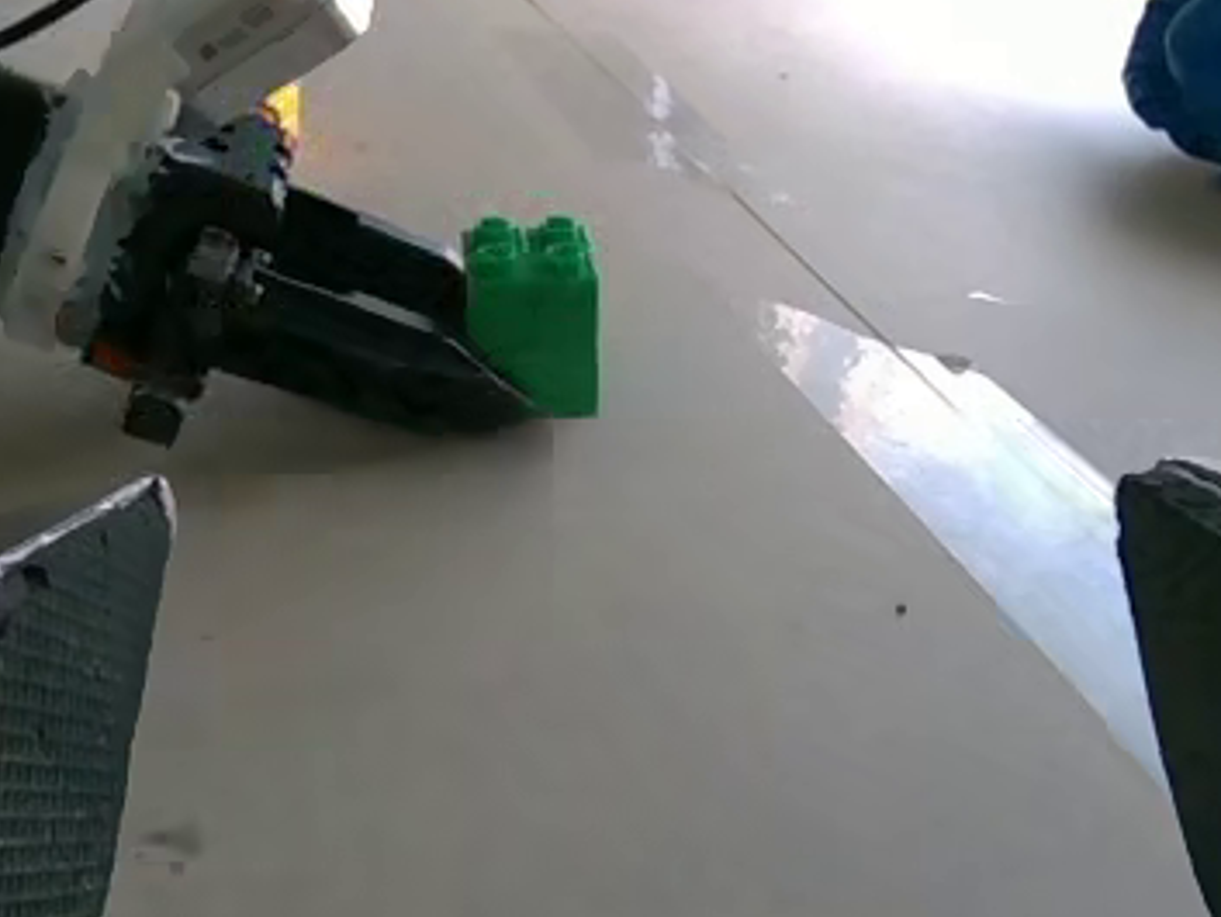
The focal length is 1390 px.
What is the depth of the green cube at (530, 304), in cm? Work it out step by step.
Physical size ≈ 4.7 cm
Opposite edges: (530, 223), (530, 406)
Apparent size = 406 − 223 = 183 px
Depth = focal length × physical size ÷ apparent size = 1390 × 4.7 ÷ 183 = 35.7 cm
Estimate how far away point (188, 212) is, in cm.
29.8
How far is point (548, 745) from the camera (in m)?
0.258
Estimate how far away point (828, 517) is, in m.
0.332
